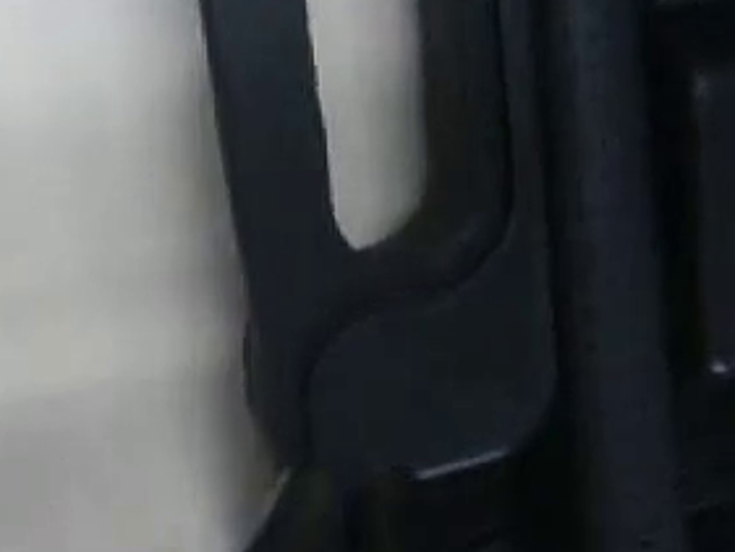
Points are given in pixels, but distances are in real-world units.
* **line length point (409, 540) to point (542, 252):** 4.7 inches.
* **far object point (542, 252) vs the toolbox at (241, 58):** Point (542, 252).
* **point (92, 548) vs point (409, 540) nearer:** Point (409, 540).
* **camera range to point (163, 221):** 8.2 inches.
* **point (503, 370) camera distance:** 8.4 inches.
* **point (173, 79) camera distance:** 8.0 inches.
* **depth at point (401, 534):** 4.0 inches.
